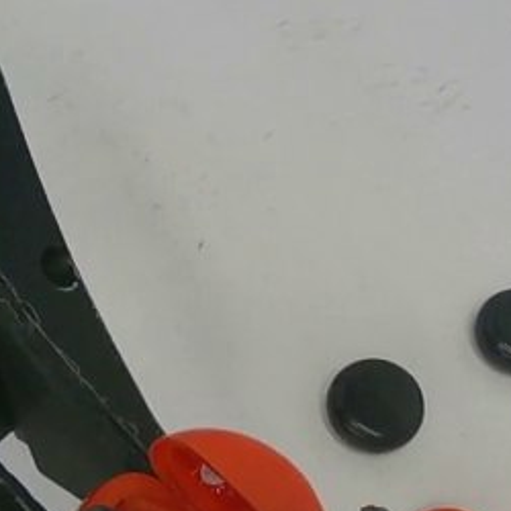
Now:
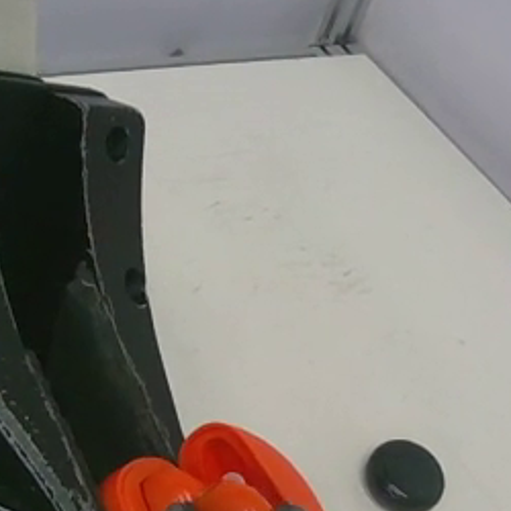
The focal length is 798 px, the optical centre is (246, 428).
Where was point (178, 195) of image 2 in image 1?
[238, 19]
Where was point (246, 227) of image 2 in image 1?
[319, 48]
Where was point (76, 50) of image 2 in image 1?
out of view
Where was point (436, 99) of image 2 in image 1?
out of view
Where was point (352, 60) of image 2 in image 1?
out of view
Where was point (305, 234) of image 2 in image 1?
[390, 45]
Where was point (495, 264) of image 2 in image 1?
out of view
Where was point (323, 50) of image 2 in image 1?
out of view
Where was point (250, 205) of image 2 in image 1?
[322, 18]
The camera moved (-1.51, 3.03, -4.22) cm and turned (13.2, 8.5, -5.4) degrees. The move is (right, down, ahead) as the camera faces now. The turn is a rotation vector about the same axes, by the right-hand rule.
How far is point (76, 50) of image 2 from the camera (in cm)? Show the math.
In image 1: out of view, so can't triangulate
Estimated depth: about 73.6 cm
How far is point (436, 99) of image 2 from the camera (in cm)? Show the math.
In image 1: out of view, so can't triangulate
Estimated depth: about 78.3 cm
